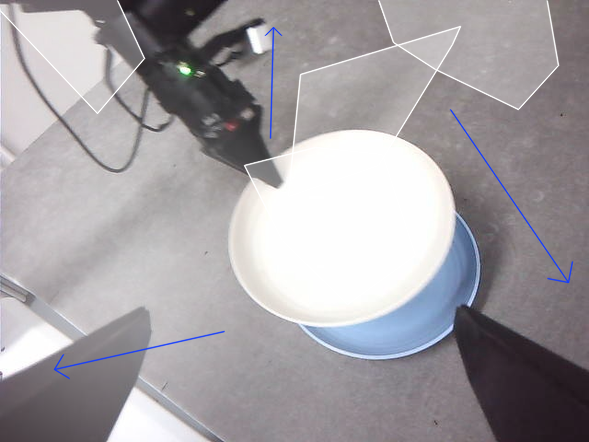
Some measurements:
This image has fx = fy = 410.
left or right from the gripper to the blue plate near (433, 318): Right
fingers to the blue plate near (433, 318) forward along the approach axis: 0.230m
